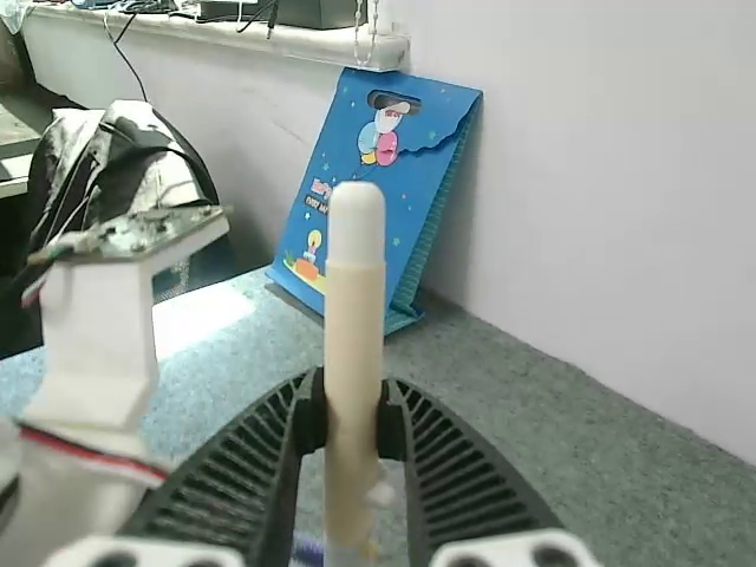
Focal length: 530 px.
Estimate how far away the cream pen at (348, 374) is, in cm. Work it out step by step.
Actual size ≈ 1.3 cm
Edges: (325, 374), (382, 374)
Size in pixels = 382 - 325 = 57 px
Depth = focal length · actual size / size in pixels = 530 · 1.3 / 57 = 12.1 cm
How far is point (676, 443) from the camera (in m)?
0.42
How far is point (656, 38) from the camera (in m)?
0.38
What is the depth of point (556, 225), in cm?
48.4
